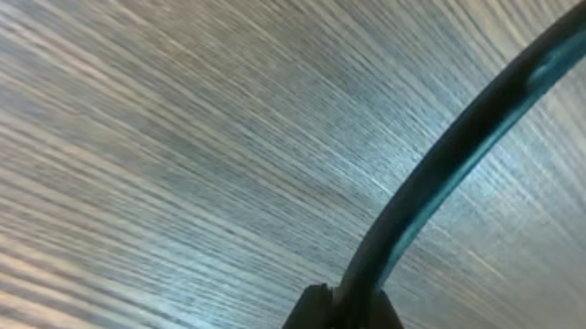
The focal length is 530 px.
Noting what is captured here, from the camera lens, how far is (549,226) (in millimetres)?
205

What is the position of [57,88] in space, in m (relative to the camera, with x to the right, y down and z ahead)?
(-0.053, -0.017, 0.124)

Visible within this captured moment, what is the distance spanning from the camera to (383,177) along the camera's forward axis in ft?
0.543

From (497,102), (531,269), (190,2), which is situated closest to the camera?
(497,102)

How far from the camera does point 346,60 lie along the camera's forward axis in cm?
14.0

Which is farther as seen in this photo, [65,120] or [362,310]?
[65,120]

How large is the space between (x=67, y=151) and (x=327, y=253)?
0.277ft

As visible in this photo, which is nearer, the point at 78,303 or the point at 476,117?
the point at 476,117

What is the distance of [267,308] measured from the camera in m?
0.180

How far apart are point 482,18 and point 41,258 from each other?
13.7cm

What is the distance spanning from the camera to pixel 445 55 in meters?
0.148

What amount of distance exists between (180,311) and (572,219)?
15.4 cm

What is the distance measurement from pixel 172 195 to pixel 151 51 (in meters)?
0.041

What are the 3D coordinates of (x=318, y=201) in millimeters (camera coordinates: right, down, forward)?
(8, 11, 163)

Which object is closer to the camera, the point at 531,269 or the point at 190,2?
the point at 190,2

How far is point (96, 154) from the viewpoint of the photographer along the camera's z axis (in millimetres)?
135

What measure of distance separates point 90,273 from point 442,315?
13.4 centimetres

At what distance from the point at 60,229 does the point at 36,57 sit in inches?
1.84

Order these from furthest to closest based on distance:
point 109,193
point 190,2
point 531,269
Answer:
point 531,269, point 109,193, point 190,2

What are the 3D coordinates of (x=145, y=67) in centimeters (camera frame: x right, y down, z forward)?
(-3.4, -2.3, 12.7)

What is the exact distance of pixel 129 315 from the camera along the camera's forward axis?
165mm

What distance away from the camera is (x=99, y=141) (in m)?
0.133

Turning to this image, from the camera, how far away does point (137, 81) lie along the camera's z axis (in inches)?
5.04
